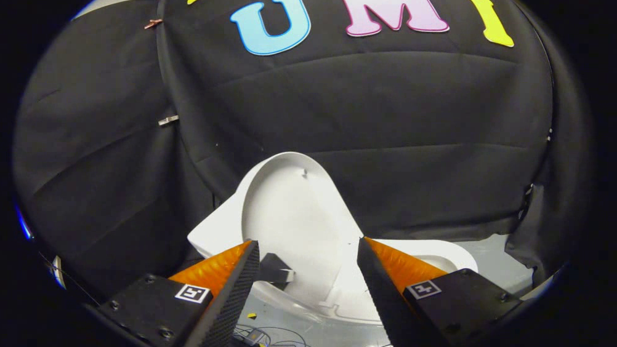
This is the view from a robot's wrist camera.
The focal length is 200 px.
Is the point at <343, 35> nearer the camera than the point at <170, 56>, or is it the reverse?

the point at <343, 35>

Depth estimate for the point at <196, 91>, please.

about 0.810 metres

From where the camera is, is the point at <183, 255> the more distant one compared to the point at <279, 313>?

yes

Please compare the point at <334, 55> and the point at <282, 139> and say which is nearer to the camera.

the point at <334, 55>

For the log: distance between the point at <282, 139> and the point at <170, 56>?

about 0.823 metres

